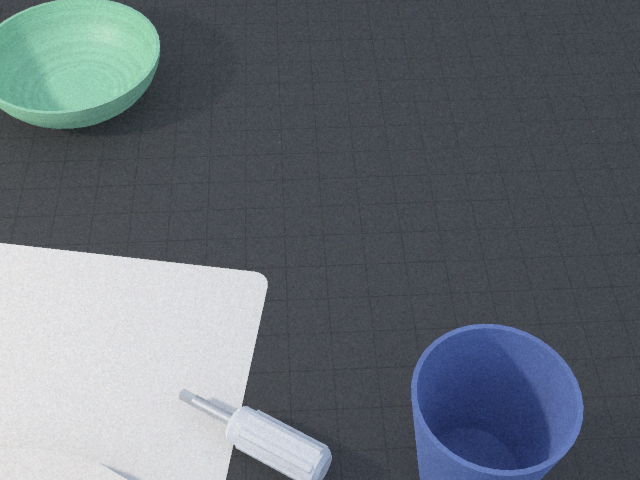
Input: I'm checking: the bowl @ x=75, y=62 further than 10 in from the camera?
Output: yes
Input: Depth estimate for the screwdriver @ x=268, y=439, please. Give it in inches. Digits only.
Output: 20.4
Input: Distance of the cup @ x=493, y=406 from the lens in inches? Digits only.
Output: 20.8
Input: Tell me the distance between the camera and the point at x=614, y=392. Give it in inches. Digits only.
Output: 22.4
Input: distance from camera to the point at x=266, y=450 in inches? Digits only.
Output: 20.4
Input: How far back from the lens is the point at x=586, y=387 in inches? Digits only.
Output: 22.5
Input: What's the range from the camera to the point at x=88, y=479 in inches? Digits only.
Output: 20.2
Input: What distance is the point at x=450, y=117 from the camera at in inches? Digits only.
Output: 29.1
